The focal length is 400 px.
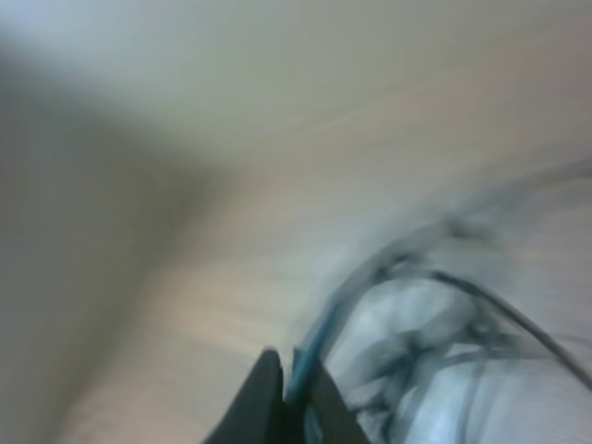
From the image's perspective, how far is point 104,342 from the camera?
0.882 m

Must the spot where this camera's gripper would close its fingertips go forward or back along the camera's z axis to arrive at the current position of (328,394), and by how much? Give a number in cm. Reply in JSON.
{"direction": "back", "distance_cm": 2.6}

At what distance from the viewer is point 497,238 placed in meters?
0.295

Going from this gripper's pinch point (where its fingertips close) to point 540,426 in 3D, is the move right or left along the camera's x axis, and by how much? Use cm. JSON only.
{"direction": "right", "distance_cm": 13.6}

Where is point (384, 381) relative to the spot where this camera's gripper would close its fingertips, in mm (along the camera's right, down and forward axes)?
(69, 88, 212)

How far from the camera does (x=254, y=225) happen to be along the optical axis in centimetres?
61.4

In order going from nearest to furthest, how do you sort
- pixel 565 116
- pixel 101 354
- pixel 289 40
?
pixel 565 116 < pixel 289 40 < pixel 101 354

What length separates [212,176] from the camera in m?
0.890

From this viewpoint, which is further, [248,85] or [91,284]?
[91,284]

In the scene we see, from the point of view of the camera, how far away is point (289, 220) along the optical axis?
1.776 ft

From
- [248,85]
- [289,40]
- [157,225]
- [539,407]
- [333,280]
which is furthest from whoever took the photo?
[157,225]

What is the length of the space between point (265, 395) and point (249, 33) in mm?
575

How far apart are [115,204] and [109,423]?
18.63 inches

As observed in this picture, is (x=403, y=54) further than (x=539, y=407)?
Yes

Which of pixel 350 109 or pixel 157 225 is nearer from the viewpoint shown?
pixel 350 109

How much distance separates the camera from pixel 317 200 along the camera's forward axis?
512mm

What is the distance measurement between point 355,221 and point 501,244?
16.5 centimetres

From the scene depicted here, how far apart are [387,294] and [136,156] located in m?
0.793

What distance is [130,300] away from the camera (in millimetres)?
896

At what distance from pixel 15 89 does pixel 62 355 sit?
566 mm

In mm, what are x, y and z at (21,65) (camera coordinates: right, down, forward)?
(-559, -318, 801)

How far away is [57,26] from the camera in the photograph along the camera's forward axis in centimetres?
70.1

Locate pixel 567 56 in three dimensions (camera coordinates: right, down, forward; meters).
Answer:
(0.225, -0.138, 0.330)

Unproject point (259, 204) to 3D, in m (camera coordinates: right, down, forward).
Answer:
(-0.057, -0.028, 0.635)

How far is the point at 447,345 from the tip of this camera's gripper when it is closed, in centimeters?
22.4

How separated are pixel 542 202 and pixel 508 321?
0.293 feet

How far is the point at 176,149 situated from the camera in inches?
37.99
